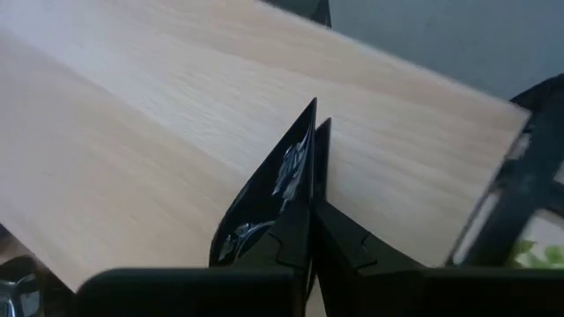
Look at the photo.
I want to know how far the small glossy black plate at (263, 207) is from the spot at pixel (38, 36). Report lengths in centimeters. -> 18.9 centimeters
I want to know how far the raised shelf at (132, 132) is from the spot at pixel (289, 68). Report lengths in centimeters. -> 9.2 centimeters
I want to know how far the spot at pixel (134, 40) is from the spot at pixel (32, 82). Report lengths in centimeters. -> 7.7 centimeters
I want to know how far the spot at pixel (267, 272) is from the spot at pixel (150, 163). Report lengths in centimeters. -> 13.4 centimeters
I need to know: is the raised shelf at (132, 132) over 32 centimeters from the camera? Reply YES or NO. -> NO
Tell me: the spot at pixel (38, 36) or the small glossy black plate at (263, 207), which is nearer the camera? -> The small glossy black plate at (263, 207)
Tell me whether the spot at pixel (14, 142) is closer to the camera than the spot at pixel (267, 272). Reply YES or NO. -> NO
